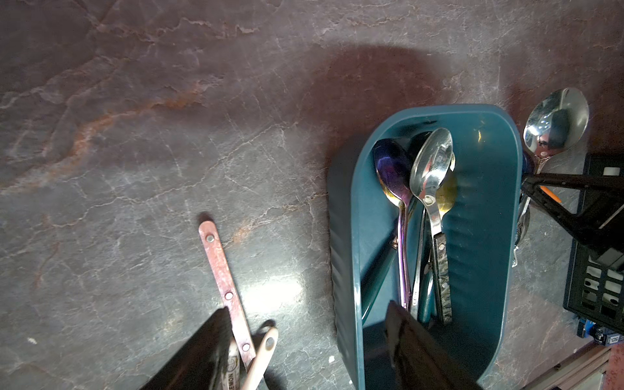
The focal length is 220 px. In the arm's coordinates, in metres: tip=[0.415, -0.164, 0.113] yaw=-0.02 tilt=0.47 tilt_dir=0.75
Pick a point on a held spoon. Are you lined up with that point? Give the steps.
Held spoon: pixel (557, 119)
Going straight down, the gripper lands at: (269, 240)
Offset right in the picture ≈ 0.329 m
Offset up in the picture ≈ 0.107 m
Picture right, in the arm's axes = (cos(yaw), sin(yaw)) = (cos(-0.02), sin(-0.02)) = (1.000, -0.020)
Picture up, in the arm's axes = (-sin(yaw), cos(yaw)) = (0.020, 1.000)
Move = offset right × picture right + offset up × picture up = 0.329 × (1.000, -0.020) + 0.107 × (0.020, 1.000) = (0.331, 0.100) m
Goal = tip + move = (0.415, -0.164) + (0.331, 0.100) = (0.746, -0.064) m
Distance to move = √(0.331² + 0.100²) = 0.346 m
Lined up (within 0.02 m)? 0.346 ≥ 0.02, so no
